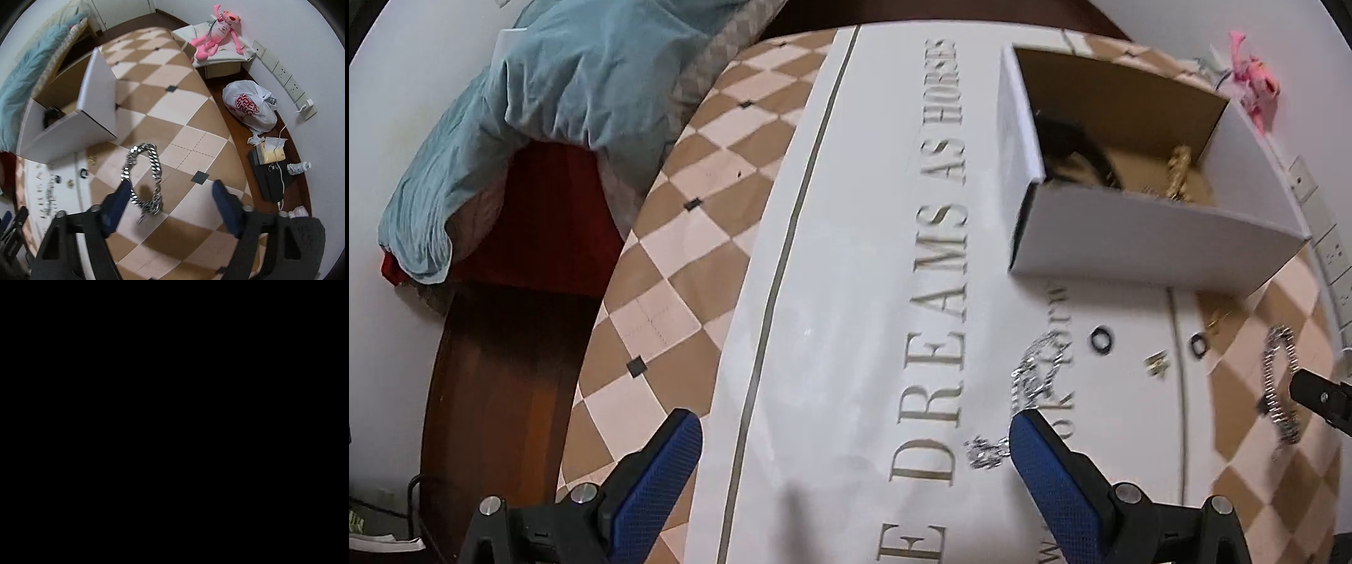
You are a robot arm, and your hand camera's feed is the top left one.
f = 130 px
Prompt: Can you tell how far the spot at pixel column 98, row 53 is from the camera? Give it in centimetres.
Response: That's 12.8 cm.

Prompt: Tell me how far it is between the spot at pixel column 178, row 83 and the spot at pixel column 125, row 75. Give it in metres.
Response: The distance is about 0.099 m.

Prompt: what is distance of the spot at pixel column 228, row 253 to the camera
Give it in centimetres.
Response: That's 10.2 cm.

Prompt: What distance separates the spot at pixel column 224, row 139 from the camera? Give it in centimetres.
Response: About 14.0 cm.

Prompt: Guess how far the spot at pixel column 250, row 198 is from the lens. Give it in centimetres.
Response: It's 12.0 cm away.

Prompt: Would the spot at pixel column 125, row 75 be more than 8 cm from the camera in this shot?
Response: yep

